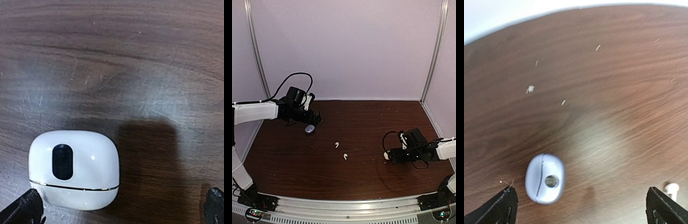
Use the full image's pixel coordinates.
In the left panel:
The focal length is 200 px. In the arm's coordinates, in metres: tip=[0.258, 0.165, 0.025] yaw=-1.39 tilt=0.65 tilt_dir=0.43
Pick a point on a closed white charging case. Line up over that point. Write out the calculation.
Closed white charging case: pixel (73, 169)
Spot straight below the gripper: (129, 195)
Error right in the picture ≈ -0.023 m
Error up in the picture ≈ 0.018 m
Picture right, in the arm's axes = (cos(yaw), sin(yaw)) = (cos(-1.39), sin(-1.39)) = (0.180, -0.984)
Picture up, in the arm's axes = (-sin(yaw), cos(yaw)) = (0.984, 0.180)
Move = error right × picture right + error up × picture up = -0.023 × (0.180, -0.984) + 0.018 × (0.984, 0.180) = (0.014, 0.026) m
New position = tip + move = (0.258, 0.165) + (0.014, 0.026) = (0.272, 0.191) m
Length of the move = √(0.014² + 0.026²) = 0.030 m
Lined up to begin with (within 0.02 m)? 0.030 ≥ 0.02, so no
